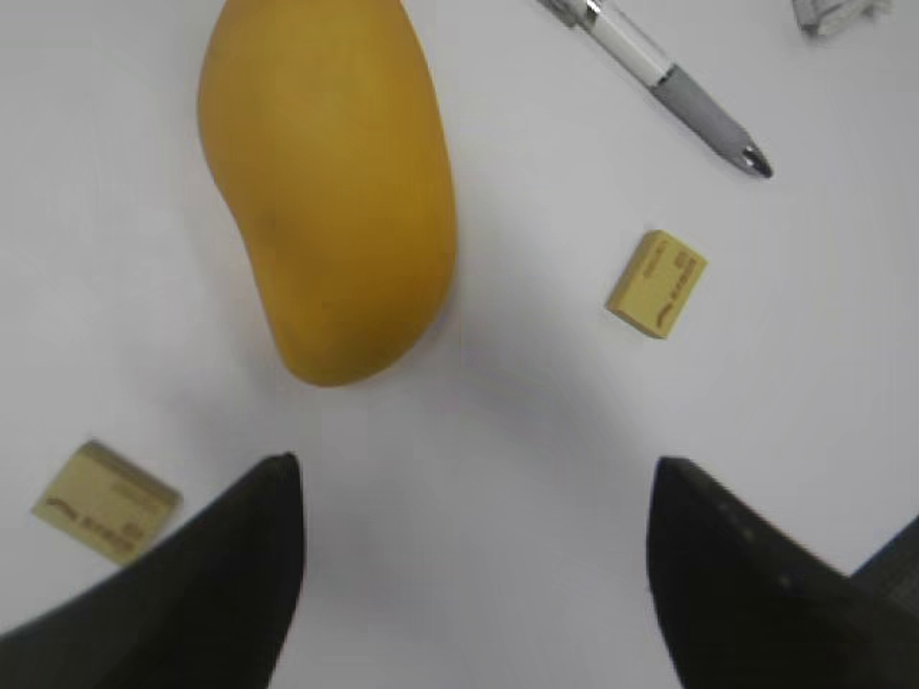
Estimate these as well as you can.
Which is nearer to bumping into the bottom border of the picture: the mango or the yellow eraser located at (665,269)?
the yellow eraser

If a divider were set up midway between the mango and the yellow eraser, which compartment would the mango end up in, from the camera's view: left or right?
left

Which side of the photo is the mango not on, left or right?
right

A scanner reads this picture one horizontal line at a time, beginning with the bottom line. Which of the yellow eraser or the mango does it reach first?
the yellow eraser

Were the yellow eraser dragged directly toward the gripper, would it drift right or left in this view?
left

